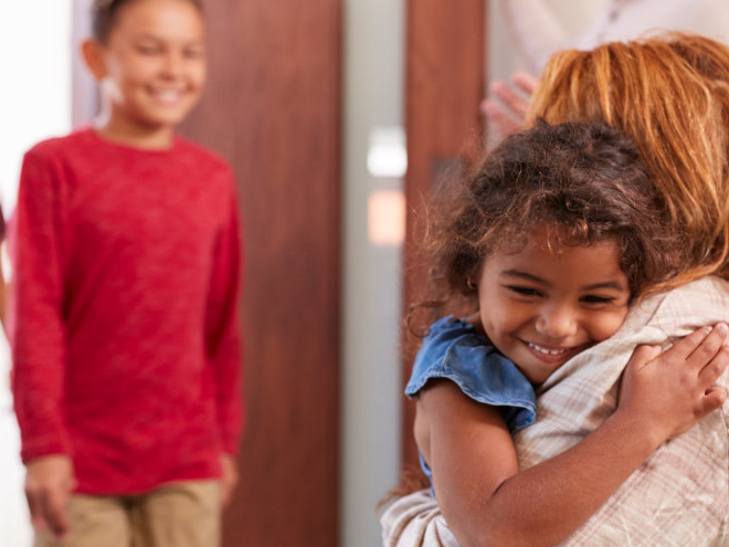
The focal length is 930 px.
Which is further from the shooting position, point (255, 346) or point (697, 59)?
point (255, 346)

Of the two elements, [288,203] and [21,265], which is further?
[288,203]

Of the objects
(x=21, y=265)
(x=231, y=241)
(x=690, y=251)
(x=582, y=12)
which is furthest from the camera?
(x=582, y=12)

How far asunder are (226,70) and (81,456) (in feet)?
4.17

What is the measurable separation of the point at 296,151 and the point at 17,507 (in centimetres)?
138

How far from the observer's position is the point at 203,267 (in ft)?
5.90

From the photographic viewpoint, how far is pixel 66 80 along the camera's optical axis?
2.73 m

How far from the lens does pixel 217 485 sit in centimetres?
178

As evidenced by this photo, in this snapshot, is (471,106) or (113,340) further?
(471,106)

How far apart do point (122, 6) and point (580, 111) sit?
3.72 ft

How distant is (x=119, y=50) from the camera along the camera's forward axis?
1782mm

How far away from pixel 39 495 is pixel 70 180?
1.79 feet

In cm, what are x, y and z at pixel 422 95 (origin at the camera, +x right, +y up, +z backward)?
(16, 48, -250)

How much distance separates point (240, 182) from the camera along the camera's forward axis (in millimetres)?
2580

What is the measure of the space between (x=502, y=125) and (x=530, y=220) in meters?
0.54

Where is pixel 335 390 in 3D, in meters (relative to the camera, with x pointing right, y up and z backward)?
(-0.08, -0.34, -2.69)

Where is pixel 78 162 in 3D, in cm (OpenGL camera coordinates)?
(-51, 20, -167)

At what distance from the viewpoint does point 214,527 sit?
177 cm

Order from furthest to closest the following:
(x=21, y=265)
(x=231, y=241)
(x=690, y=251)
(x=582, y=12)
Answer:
(x=582, y=12) → (x=231, y=241) → (x=21, y=265) → (x=690, y=251)

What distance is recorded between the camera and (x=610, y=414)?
2.62ft

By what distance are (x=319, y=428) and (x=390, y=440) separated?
21 cm

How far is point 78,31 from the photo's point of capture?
2.64 metres

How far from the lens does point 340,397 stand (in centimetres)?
272
